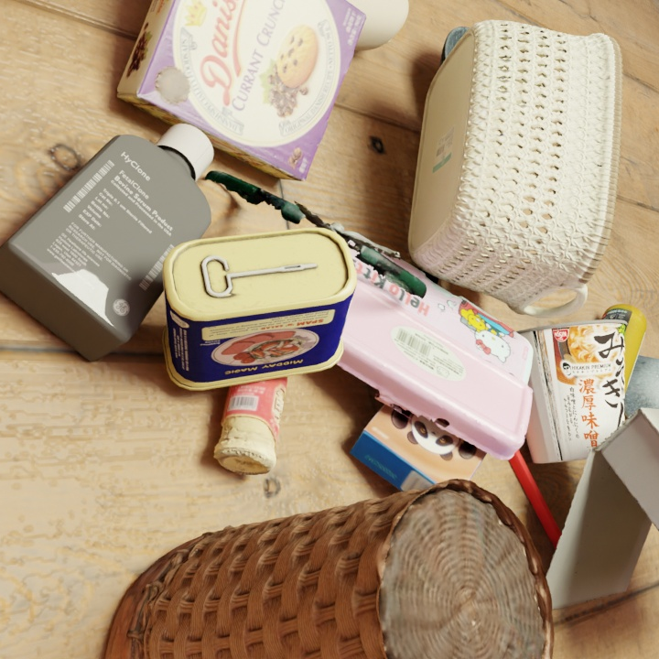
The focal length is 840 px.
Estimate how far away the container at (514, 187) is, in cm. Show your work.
Opposite edges: (521, 22), (523, 315)
Physical size: about 25.7 cm
Apparent size = sqrt((523 - 521)^2 + (315 - 22)^2) = 293 px
Depth = focal length * physical size / apparent size = 840 * 25.7 / 293 = 73.7 cm
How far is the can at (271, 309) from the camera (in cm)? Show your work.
Opposite edges: (163, 281), (357, 281)
Physical size: about 12.0 cm
Apparent size = 357 - 163 = 194 px
Depth = focal length * physical size / apparent size = 840 * 12.0 / 194 = 52.0 cm
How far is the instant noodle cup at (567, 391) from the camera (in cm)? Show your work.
Opposite edges: (572, 322), (572, 461)
Physical size: about 13.1 cm
Apparent size = 461 - 322 = 139 px
Depth = focal length * physical size / apparent size = 840 * 13.1 / 139 = 79.2 cm
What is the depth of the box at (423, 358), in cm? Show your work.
Opposite edges: (348, 309), (531, 398)
Physical size: about 16.3 cm
Apparent size = sqrt((531 - 348)^2 + (398 - 309)^2) = 203 px
Depth = focal length * physical size / apparent size = 840 * 16.3 / 203 = 67.4 cm
